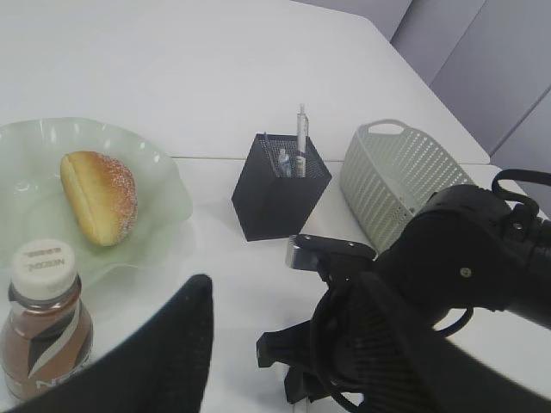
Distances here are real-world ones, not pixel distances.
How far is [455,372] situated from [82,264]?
40.6 centimetres

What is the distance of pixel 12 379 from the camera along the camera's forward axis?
0.928ft

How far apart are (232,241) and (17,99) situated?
1.087 feet

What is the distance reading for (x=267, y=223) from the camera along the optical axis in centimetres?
48.9

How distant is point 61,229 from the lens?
0.430 meters

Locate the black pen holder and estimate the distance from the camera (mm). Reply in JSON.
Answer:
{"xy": [280, 194], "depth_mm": 453}

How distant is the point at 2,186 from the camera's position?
0.427 metres

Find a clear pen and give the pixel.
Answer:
(301, 129)

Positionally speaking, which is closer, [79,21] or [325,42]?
[79,21]

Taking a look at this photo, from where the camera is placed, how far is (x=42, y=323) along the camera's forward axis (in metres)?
0.246

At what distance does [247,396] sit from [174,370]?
0.337 metres

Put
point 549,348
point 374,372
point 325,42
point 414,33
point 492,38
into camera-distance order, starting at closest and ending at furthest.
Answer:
point 374,372
point 549,348
point 325,42
point 492,38
point 414,33

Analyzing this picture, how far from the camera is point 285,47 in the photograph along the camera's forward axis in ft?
3.006

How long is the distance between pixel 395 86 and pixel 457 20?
43.2 cm

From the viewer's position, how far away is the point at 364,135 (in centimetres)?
62.0

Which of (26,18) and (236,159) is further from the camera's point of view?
(26,18)

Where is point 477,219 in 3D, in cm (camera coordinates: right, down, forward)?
(12.3, 1.7, 26.2)

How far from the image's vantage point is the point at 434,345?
0.082 meters

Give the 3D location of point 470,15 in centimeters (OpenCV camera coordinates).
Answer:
(53.5, -48.7, 117.9)
